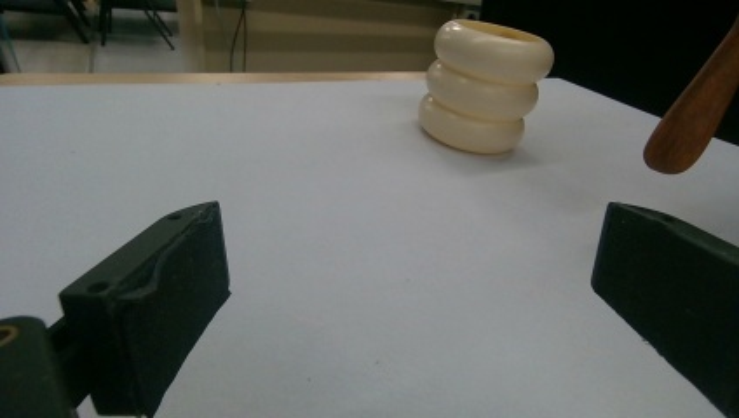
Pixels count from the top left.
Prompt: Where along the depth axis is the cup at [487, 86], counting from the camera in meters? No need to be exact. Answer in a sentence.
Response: The distance from the camera to the cup at [487, 86] comes out to 0.32 meters.

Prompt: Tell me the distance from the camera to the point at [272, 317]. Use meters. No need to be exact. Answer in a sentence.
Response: Looking through the camera, the point at [272, 317] is about 0.17 meters away.

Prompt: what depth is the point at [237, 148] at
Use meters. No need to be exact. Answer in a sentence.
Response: As far as I can tell, the point at [237, 148] is 0.29 meters from the camera.

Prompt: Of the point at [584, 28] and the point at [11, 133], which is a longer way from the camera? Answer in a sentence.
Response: Given the point at [584, 28] and the point at [11, 133], the farther one from the lens is the point at [584, 28].

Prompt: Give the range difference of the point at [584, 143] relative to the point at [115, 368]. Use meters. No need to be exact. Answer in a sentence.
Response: Along the optical axis, the point at [584, 143] is offset behind the point at [115, 368] by 0.37 meters.

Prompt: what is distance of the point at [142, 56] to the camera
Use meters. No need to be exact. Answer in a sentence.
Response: In camera coordinates, the point at [142, 56] has a depth of 2.50 meters.

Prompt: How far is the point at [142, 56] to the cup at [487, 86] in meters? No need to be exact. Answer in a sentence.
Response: In the real scene, the point at [142, 56] and the cup at [487, 86] are separated by 2.86 meters, point to point.

